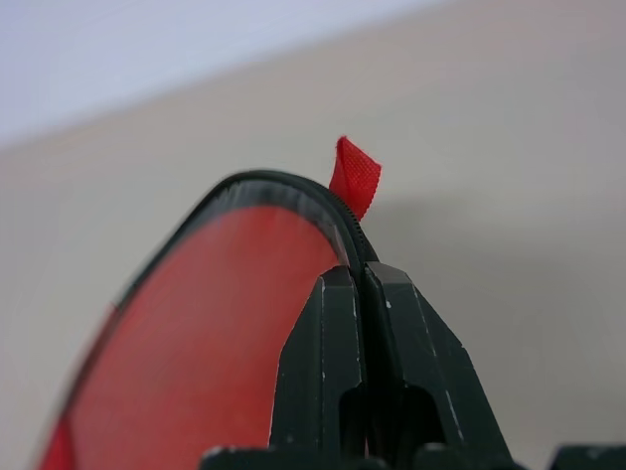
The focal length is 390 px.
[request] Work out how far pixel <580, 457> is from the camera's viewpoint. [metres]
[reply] That's 0.049 m.
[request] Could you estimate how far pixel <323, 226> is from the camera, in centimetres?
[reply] About 12.1 cm from the camera.
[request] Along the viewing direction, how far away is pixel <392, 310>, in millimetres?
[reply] Approximately 72 mm.
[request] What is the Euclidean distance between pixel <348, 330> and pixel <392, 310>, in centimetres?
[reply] I'd say 0.9 cm.
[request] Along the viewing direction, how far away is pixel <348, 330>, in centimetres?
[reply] It's 6.9 cm away.
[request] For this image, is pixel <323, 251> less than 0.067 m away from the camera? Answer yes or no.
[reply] no
